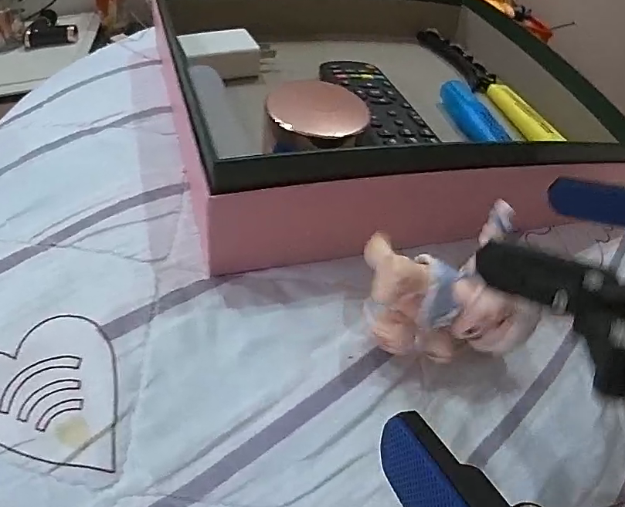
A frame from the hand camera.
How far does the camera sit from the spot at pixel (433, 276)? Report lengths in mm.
163 mm.
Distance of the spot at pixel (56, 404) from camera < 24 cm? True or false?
True.
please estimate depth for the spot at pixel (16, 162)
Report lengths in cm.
22.5 cm.
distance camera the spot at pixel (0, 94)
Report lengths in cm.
75.5 cm.
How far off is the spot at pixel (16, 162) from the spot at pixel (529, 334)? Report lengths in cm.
26.7 cm.
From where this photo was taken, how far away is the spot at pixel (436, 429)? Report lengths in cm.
16.9 cm.
